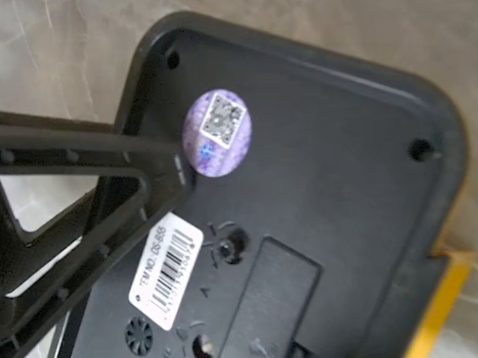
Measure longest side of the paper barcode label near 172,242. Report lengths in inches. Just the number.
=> 1.2
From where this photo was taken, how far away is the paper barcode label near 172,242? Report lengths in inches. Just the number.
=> 5.0
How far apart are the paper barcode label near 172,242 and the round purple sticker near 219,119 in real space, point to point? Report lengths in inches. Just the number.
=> 1.4
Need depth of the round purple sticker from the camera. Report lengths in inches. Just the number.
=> 4.7
